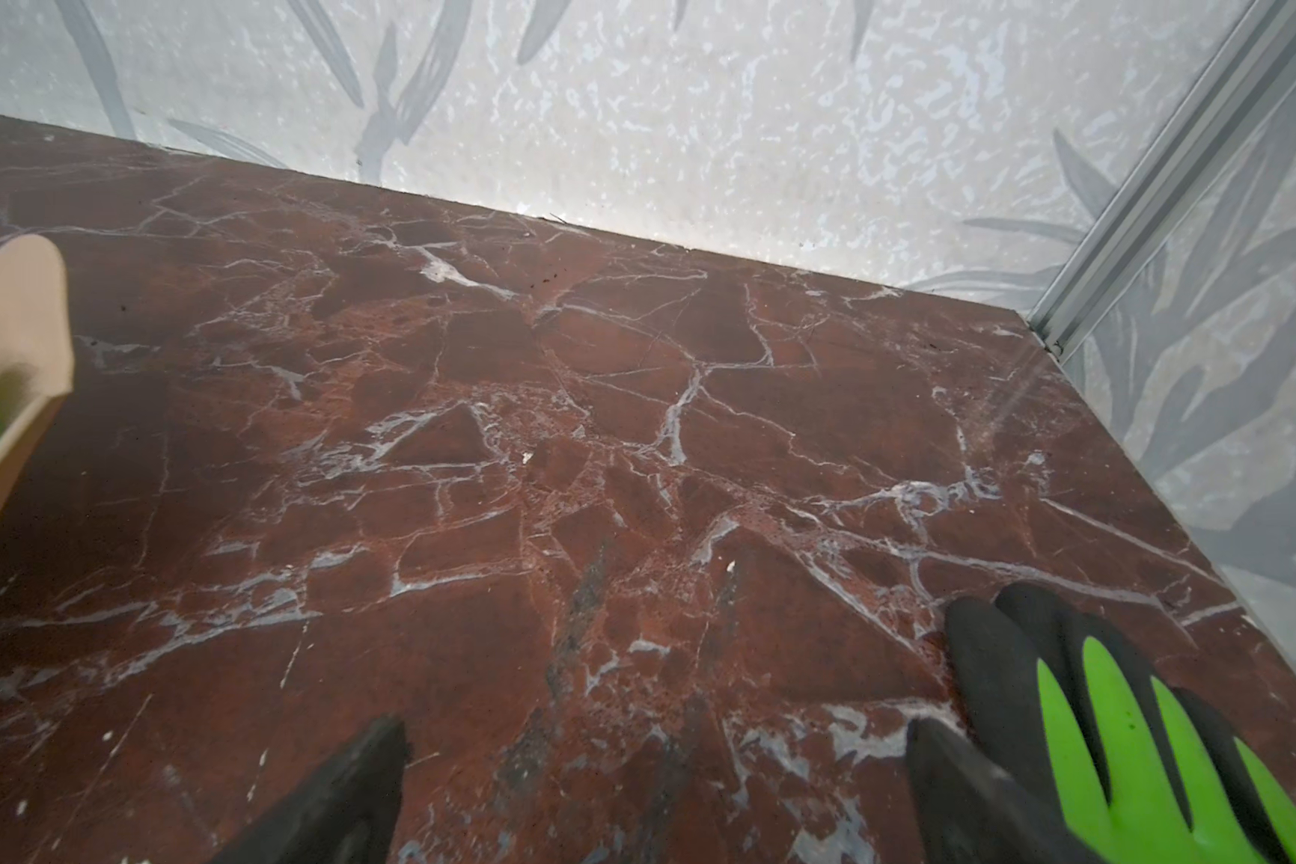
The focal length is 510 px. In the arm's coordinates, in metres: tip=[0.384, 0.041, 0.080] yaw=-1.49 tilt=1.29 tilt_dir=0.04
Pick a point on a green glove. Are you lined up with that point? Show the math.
Green glove: at (1139, 780)
Going straight down, the gripper lands at: (609, 840)
Offset right in the picture ~ 0.155 m
Offset up in the picture ~ 0.011 m
Picture right, in the arm's axes = (cos(yaw), sin(yaw)) = (cos(-1.49), sin(-1.49)) = (0.081, -0.997)
Picture up, in the arm's axes = (-sin(yaw), cos(yaw)) = (0.997, 0.081)
Move = offset right * picture right + offset up * picture up = 0.155 * (0.081, -0.997) + 0.011 * (0.997, 0.081) = (0.024, -0.154) m
Target = tip + move = (0.384, 0.041) + (0.024, -0.154) = (0.408, -0.113) m
Length of the move = sqrt(0.024**2 + (-0.154)**2) = 0.156 m
Lined up (within 0.02 m)? 0.156 >= 0.02, so no
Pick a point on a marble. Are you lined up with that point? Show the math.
Marble: at (560, 491)
Going straight down, the gripper lands at: (609, 840)
Offset right in the picture ~ -0.029 m
Offset up in the picture ~ 0.118 m
Picture right, in the arm's axes = (cos(yaw), sin(yaw)) = (cos(-1.49), sin(-1.49)) = (0.081, -0.997)
Picture up, in the arm's axes = (-sin(yaw), cos(yaw)) = (0.997, 0.081)
Move = offset right * picture right + offset up * picture up = -0.029 * (0.081, -0.997) + 0.118 * (0.997, 0.081) = (0.115, 0.038) m
Target = tip + move = (0.384, 0.041) + (0.115, 0.038) = (0.499, 0.079) m
Length of the move = sqrt(0.115**2 + 0.038**2) = 0.121 m
Lined up (within 0.02 m)? 0.121 >= 0.02, so no
